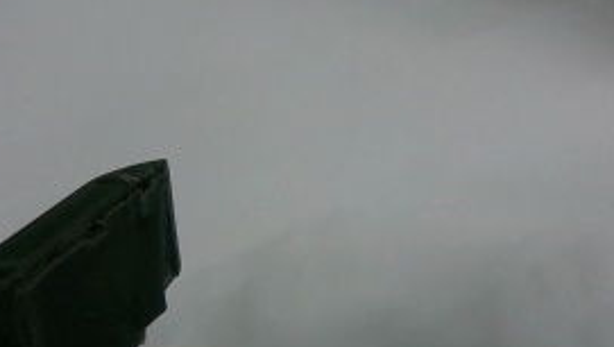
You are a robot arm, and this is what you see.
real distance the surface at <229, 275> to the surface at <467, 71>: 13 cm.
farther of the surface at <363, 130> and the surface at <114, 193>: The surface at <363, 130>.
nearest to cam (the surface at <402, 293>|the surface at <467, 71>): The surface at <402, 293>.
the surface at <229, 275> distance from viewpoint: 16 cm.
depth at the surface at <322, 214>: 17 cm.
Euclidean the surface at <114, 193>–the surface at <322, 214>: 10 cm.
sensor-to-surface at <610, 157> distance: 16 cm.
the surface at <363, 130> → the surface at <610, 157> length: 9 cm.
